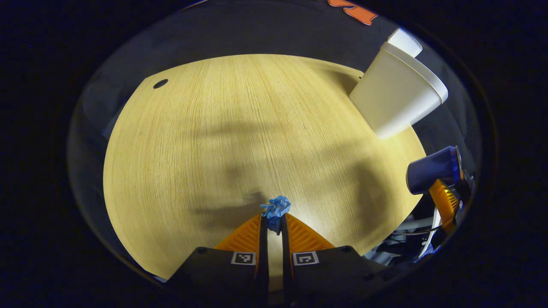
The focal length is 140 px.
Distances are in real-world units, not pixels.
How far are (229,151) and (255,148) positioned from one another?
0.038 metres

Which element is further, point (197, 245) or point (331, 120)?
point (331, 120)

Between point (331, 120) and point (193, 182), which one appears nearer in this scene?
point (193, 182)

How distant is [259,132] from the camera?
0.207 meters

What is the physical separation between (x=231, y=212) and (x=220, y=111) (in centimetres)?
18.1

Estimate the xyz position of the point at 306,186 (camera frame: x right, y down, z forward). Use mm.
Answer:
(47, 47, 188)

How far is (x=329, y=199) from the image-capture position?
186 mm

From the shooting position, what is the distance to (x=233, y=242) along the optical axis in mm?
79

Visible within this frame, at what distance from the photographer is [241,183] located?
0.570ft

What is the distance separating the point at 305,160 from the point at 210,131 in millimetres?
155

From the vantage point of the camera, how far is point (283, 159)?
0.197 m

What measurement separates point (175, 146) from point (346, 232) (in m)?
0.314

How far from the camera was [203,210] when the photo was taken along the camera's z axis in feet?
0.496

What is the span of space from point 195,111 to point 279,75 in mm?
218

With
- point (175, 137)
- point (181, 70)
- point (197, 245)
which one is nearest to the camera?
point (197, 245)

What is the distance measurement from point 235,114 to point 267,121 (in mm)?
56

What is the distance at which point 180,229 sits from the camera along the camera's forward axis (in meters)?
0.133

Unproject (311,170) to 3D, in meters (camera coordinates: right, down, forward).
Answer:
(0.055, 0.023, 0.198)

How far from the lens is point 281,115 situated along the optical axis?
0.227m

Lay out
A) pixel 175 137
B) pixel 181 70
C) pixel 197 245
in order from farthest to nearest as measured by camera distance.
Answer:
pixel 181 70, pixel 175 137, pixel 197 245

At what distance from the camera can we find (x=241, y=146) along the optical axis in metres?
0.194

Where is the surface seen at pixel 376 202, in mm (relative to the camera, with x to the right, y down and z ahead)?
(201, 100, 198)
